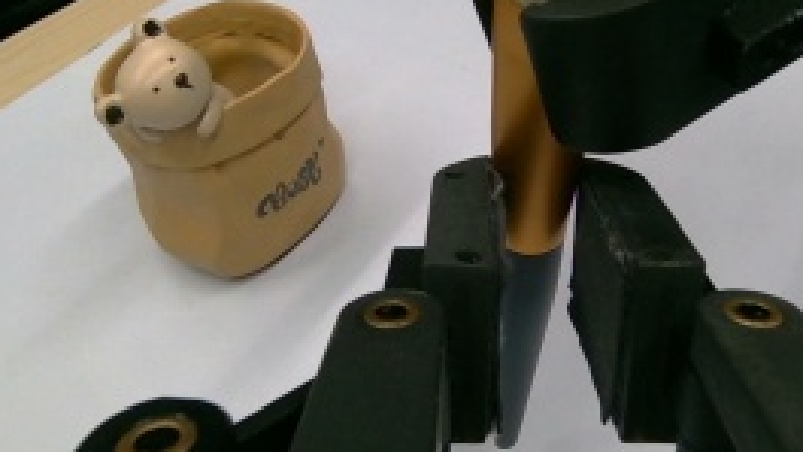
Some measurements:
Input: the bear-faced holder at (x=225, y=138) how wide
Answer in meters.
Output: Roughly 0.072 meters.
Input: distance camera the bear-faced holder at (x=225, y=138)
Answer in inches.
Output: That's 8.5 inches.
